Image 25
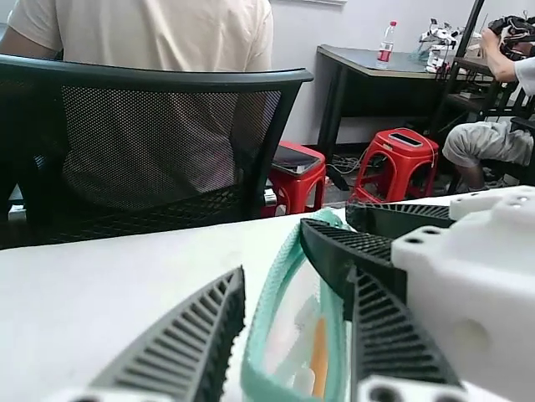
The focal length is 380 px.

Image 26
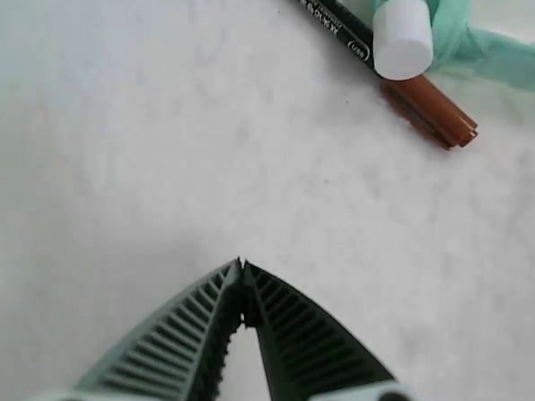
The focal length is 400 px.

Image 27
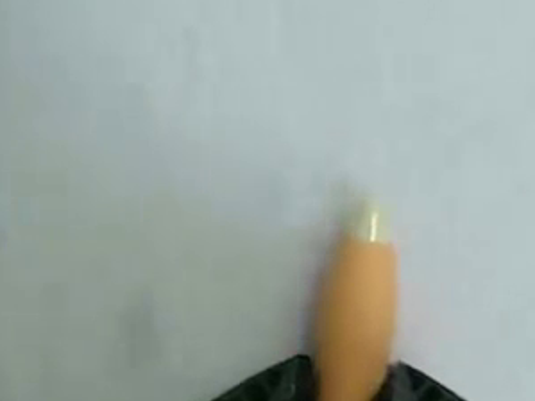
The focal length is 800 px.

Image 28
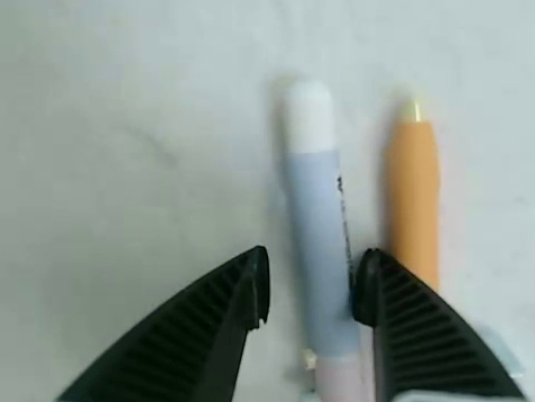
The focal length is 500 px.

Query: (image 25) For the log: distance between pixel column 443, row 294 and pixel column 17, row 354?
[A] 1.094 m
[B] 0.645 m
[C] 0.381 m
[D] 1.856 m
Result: C
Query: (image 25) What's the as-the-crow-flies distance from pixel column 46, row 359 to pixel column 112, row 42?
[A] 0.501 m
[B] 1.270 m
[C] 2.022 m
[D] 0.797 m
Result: A
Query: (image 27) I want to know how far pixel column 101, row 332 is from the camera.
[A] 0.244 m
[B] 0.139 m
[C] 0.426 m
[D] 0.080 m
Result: B
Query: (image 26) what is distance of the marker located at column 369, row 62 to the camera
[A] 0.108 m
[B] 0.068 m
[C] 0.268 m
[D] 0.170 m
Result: D
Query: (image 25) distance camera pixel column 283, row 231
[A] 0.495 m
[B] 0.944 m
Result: A
